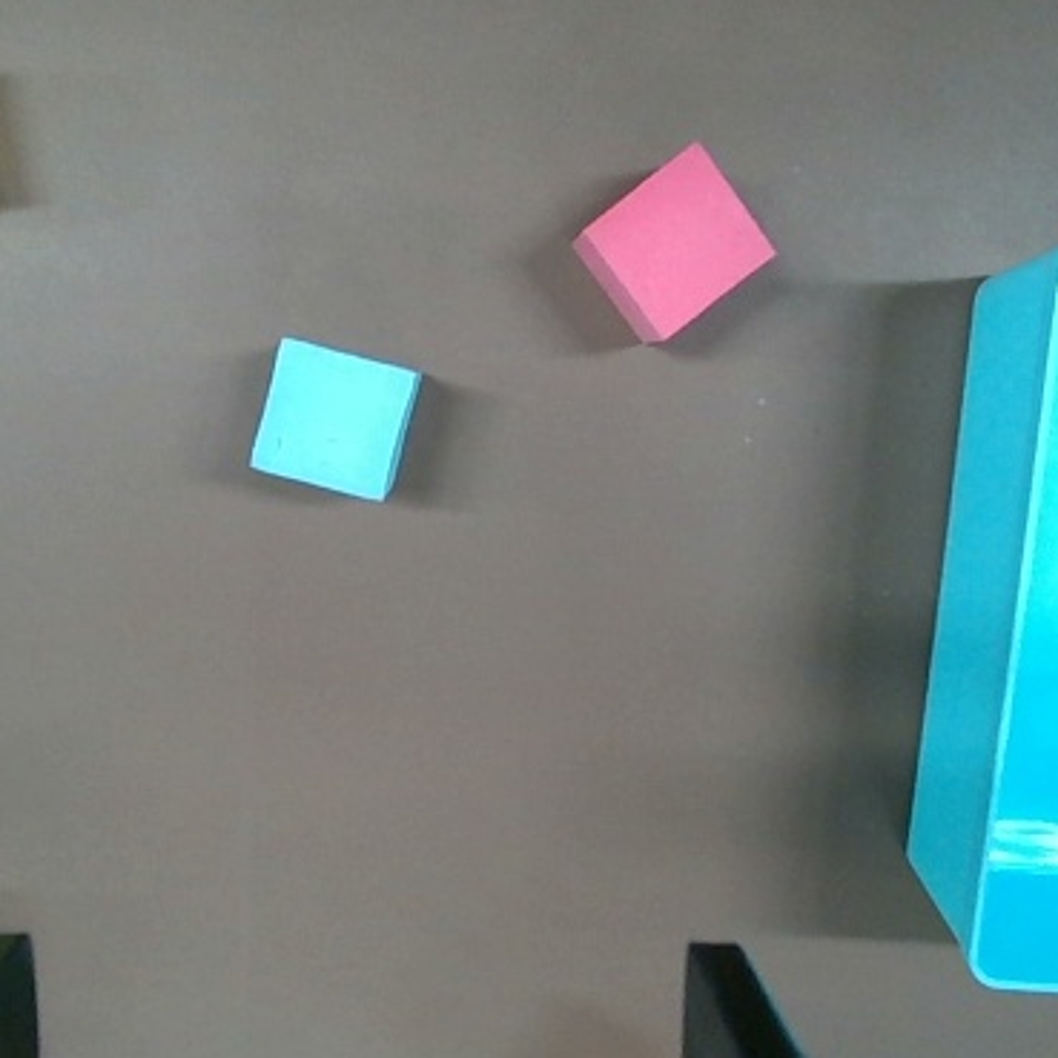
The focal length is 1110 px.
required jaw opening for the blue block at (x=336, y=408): 6.2 cm.
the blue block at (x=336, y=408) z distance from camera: 48.9 cm.
